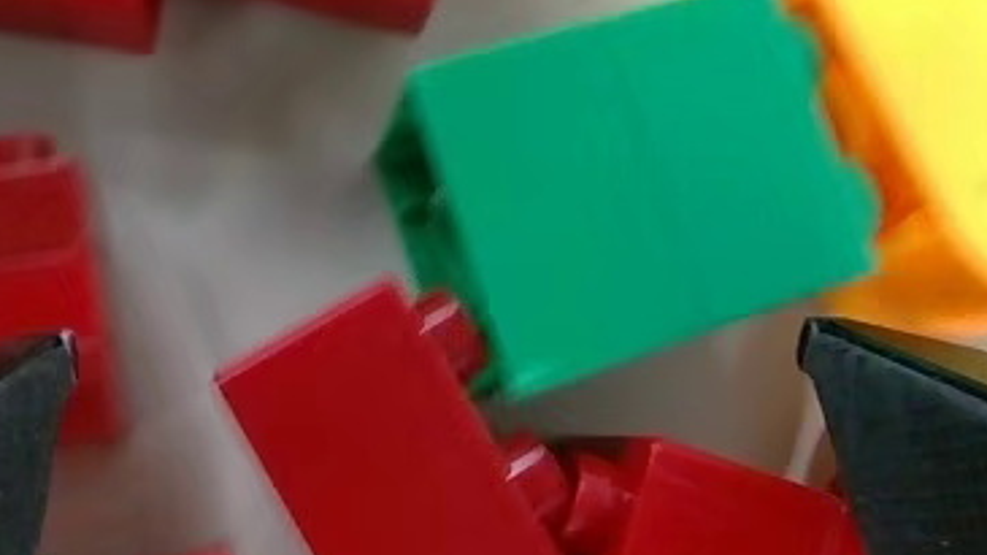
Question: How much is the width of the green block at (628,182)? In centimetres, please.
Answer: 3 cm.

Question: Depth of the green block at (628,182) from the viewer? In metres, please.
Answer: 0.10 m.

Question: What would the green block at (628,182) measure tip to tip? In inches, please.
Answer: 2 in.

